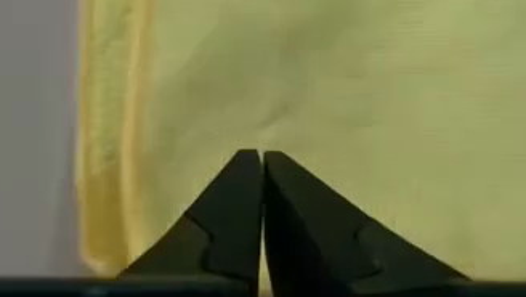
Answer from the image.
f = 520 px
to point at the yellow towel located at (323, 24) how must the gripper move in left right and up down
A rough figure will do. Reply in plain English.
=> Aligning the claw with the yellow towel in the gripper frame takes 23 millimeters to the right and 16 millimeters up.
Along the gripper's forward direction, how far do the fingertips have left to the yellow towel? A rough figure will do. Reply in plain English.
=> Moving straight along its axis, the tool tip reaches the level of the yellow towel after 73 millimeters.
